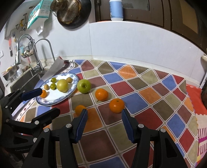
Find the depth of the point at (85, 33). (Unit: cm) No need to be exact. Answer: 33 cm
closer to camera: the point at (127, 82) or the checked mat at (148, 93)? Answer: The checked mat at (148, 93)
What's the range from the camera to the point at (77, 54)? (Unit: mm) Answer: 436 mm
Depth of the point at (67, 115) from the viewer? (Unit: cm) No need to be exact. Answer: 21 cm
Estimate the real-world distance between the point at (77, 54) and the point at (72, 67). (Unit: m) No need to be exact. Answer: 0.09 m
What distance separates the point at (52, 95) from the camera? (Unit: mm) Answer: 275 mm
